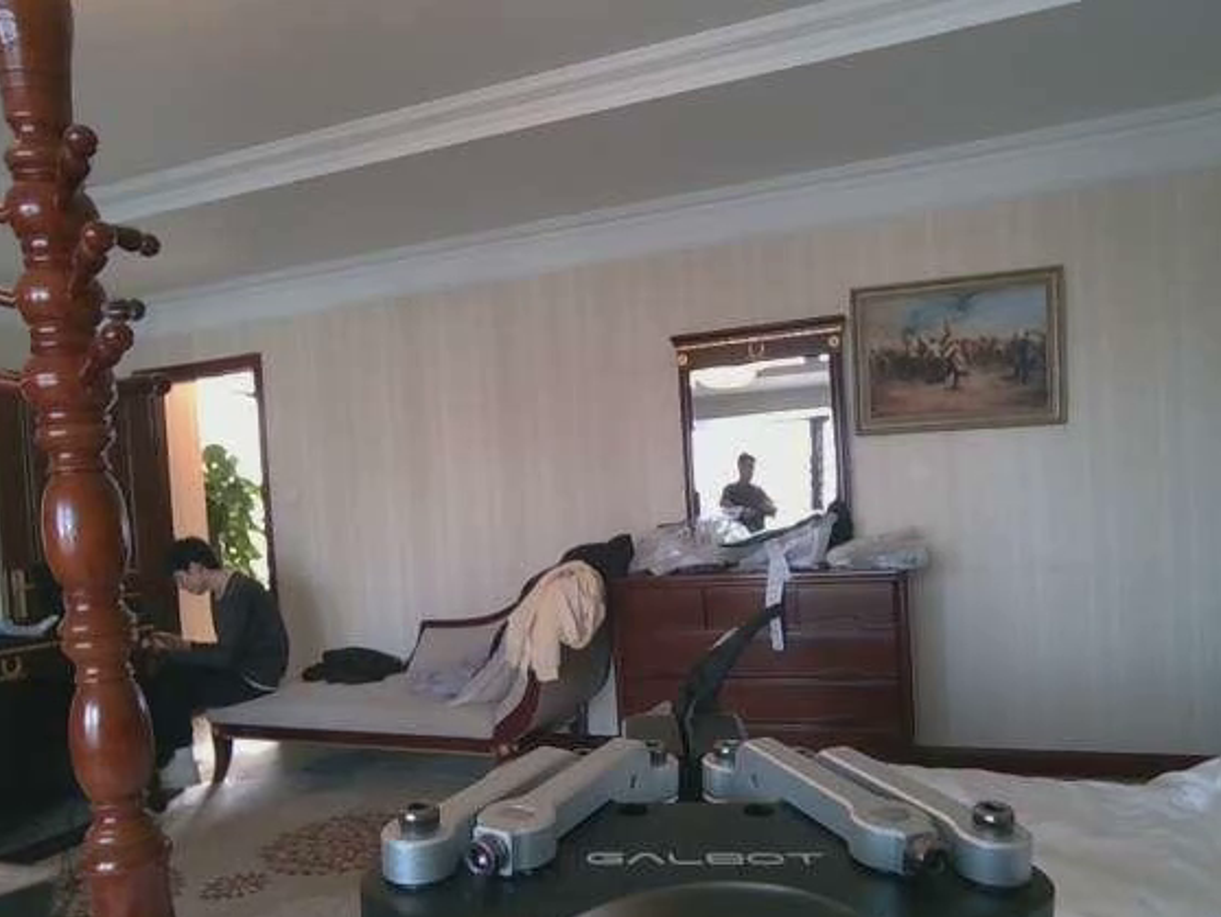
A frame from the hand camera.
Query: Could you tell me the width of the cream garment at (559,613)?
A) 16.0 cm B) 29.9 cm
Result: B
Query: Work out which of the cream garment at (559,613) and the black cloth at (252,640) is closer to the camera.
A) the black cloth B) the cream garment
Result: B
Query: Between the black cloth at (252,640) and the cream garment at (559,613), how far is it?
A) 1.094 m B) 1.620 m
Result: B
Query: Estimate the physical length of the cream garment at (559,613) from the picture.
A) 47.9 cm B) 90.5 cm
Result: A
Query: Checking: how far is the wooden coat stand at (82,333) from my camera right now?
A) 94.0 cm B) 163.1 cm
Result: A
